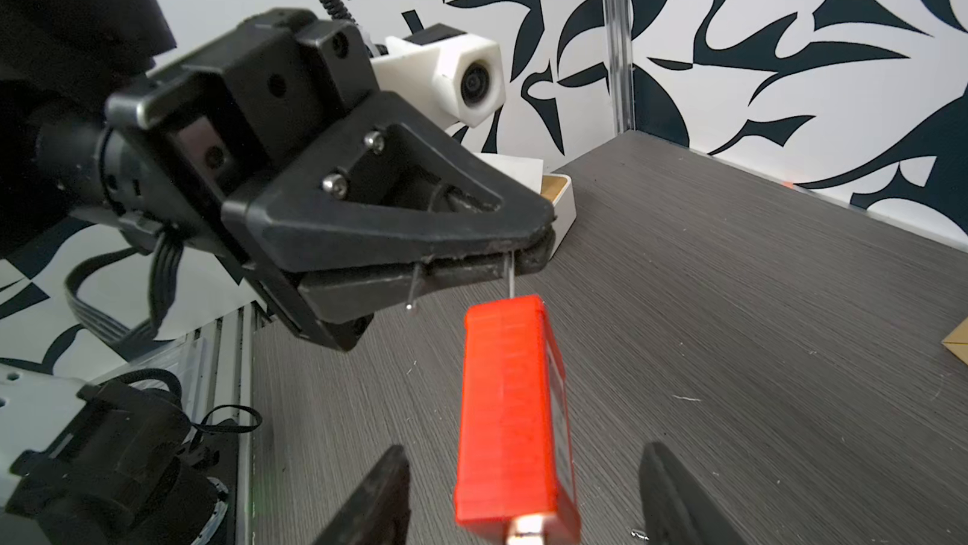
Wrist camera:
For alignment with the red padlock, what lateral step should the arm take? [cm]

0.3cm to the left.

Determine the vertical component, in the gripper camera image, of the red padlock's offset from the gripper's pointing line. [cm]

2.0cm up.

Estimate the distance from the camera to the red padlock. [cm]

8.1cm.

